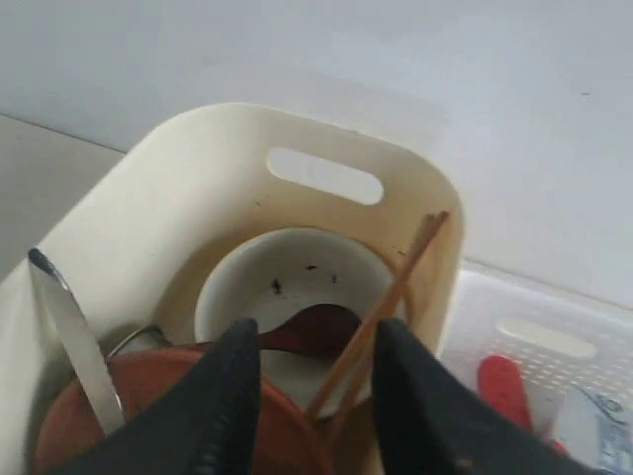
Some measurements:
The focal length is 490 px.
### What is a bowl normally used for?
Holding food

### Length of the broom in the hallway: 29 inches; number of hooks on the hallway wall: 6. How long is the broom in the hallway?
29 inches

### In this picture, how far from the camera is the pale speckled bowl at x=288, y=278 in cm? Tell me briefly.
Looks like 35.5 cm.

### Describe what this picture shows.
A cream-coloured bin with a cut-out handle holds dishes and utensils, with dark gripper fingers in front and a white perforated basket to the right.

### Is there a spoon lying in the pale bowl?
Yes, there is.

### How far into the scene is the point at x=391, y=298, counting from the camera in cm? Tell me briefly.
I'd estimate 30.4 cm.

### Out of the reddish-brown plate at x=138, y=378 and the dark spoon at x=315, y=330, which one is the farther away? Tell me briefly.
The dark spoon is further away.

